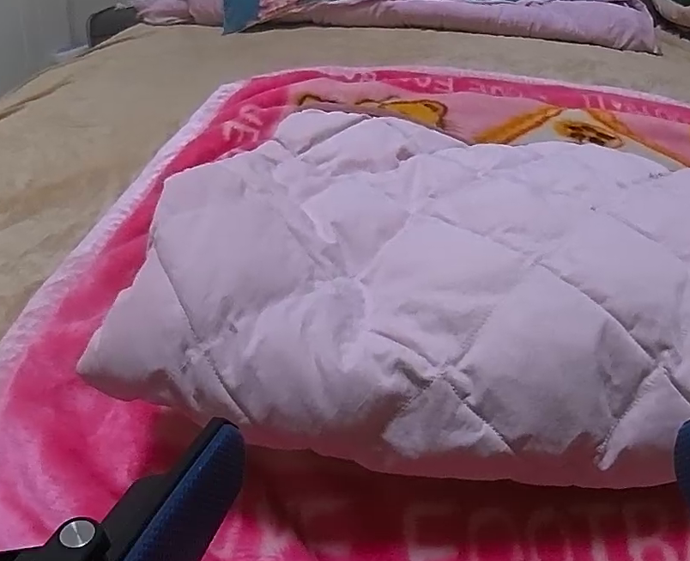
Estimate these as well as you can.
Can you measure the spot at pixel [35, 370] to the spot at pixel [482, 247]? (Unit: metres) 0.298 metres
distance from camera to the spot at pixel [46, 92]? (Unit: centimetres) 97.5 centimetres
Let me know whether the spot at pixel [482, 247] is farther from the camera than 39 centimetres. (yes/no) No
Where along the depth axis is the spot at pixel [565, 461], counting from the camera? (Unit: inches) 7.8 inches
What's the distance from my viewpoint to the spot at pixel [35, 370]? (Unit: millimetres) 313 millimetres
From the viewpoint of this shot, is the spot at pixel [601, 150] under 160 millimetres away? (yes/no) No
